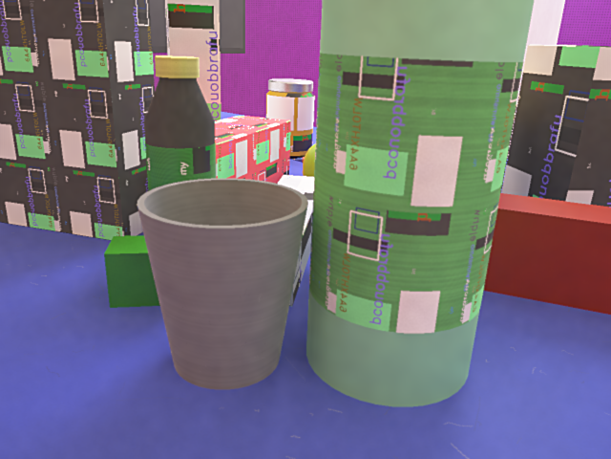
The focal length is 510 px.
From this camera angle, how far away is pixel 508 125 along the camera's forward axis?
21.2cm

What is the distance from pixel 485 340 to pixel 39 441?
23.3 cm

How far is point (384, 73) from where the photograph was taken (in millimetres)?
193

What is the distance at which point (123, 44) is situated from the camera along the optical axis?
0.381 meters

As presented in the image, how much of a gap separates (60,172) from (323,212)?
0.275m

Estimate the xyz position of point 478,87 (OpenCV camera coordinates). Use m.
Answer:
(0.066, -0.054, 0.192)

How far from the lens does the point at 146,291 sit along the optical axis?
0.316 metres

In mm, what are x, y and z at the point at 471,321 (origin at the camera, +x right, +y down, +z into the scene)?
(78, 44, 240)

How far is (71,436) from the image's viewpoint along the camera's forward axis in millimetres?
214

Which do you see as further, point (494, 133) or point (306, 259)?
point (306, 259)

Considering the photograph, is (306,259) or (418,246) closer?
(418,246)

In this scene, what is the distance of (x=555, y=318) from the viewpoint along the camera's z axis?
325 mm

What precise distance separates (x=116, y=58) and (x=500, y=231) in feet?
0.987

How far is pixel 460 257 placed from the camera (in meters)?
0.218

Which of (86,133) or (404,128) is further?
(86,133)

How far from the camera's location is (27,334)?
0.285m

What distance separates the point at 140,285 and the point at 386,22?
0.213 metres

